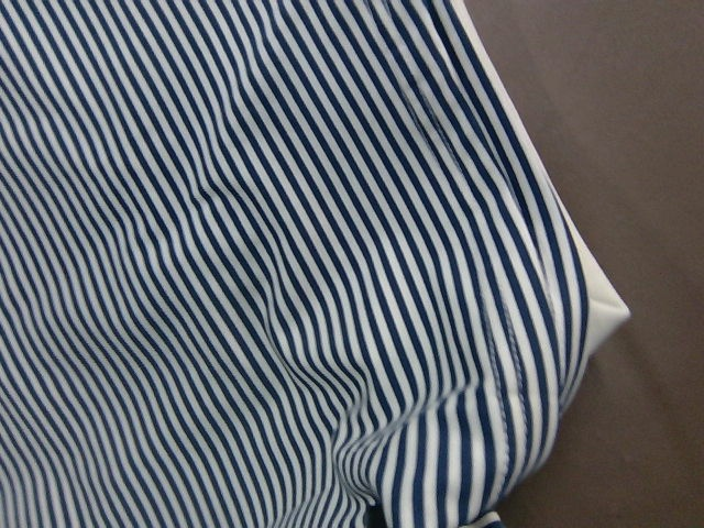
(1) What's the distance to the point at (x=323, y=501) from the camera position?
Solution: about 20.8 centimetres
(2) Distance of the point at (x=506, y=100) from the lens?
Solution: about 19.5 centimetres
(3) What is the distance between the camera and the point at (x=256, y=288)?
Solution: about 22.1 centimetres
(4) distance camera the point at (x=208, y=134)
Solution: about 22.0 centimetres
(5) In this picture, how far from the camera is the point at (x=657, y=88)?
Solution: about 19.2 centimetres
(6) how far away is the point at (x=601, y=407) from the point at (x=208, y=134)
Solution: about 19.6 centimetres
